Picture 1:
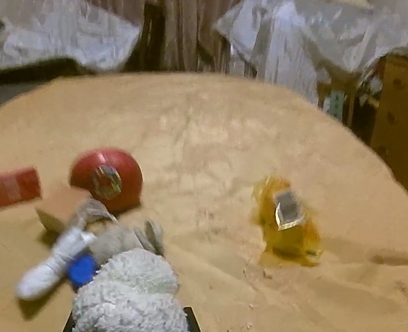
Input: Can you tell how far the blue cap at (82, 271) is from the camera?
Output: 20.1 centimeters
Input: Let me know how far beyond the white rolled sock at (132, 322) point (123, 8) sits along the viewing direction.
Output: 219.0 centimeters
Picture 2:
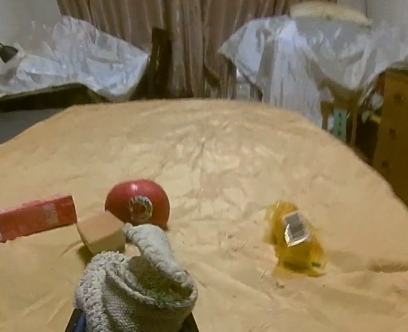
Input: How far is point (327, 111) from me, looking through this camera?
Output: 185.5 centimeters
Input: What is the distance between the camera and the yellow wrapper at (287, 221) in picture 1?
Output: 26.3 centimeters
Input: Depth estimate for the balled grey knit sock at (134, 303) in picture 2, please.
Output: 9.0 centimeters
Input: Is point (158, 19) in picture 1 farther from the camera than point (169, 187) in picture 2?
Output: Yes
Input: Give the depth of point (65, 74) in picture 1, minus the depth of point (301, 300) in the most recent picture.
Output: 134.7 centimeters
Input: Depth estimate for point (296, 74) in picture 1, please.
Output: 174.5 centimeters
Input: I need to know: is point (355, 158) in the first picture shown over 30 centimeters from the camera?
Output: Yes
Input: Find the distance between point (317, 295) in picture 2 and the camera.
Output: 26.2 centimeters
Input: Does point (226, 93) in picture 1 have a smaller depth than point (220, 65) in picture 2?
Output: Yes
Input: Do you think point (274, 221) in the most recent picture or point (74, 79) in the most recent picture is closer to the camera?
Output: Point (274, 221) in the most recent picture
